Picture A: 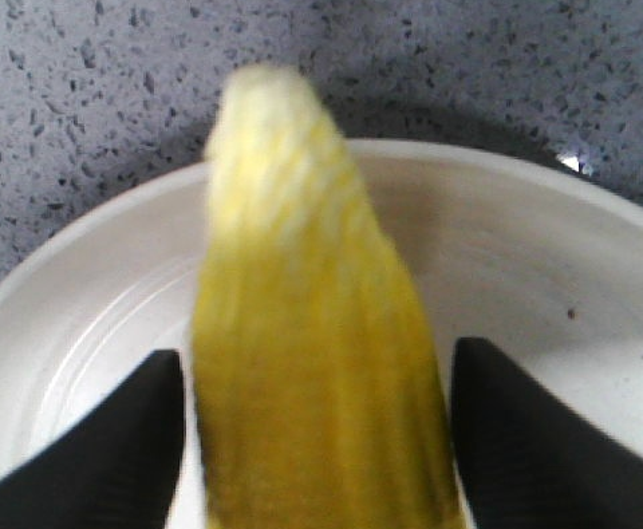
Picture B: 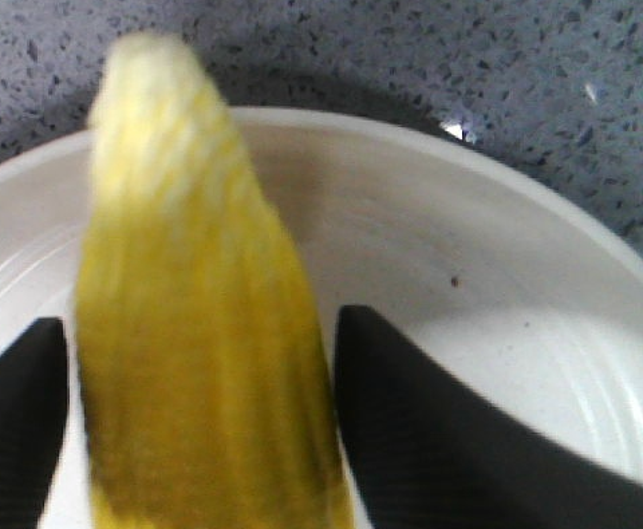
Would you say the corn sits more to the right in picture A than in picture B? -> Yes
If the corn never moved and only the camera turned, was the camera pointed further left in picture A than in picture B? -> Yes
